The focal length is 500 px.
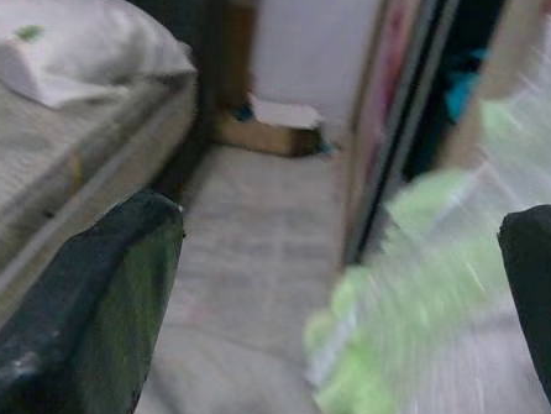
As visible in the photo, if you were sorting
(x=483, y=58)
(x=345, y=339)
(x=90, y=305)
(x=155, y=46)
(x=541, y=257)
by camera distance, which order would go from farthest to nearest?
(x=155, y=46)
(x=483, y=58)
(x=345, y=339)
(x=541, y=257)
(x=90, y=305)

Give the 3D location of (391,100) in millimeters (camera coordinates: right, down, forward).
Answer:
(218, -201, 937)

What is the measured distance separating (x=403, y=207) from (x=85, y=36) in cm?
69.0

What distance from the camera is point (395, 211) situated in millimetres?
688

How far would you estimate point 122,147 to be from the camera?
966mm

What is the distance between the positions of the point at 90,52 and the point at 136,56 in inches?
3.83

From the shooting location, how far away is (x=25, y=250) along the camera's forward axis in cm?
71.8

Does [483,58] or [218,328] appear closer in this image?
[483,58]

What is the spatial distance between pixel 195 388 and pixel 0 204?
1.559 ft

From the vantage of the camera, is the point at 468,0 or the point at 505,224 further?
the point at 468,0

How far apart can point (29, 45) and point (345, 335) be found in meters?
0.759

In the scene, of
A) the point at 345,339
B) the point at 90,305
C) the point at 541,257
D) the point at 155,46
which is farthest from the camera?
the point at 155,46

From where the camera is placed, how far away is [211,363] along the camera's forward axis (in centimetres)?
99.0

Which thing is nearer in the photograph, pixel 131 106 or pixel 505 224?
pixel 505 224

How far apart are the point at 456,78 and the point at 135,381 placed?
37.41 inches

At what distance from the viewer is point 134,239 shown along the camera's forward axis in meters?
0.076

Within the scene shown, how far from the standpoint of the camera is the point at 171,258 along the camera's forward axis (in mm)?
97

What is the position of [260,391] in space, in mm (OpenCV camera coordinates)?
(-29, 348, 958)

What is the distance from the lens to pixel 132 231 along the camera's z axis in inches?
3.07

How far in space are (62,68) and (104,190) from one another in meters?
0.243

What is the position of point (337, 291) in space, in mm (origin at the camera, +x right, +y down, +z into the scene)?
(96, 128, 767)

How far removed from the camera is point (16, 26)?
0.952 metres

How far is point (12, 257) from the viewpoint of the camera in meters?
0.696
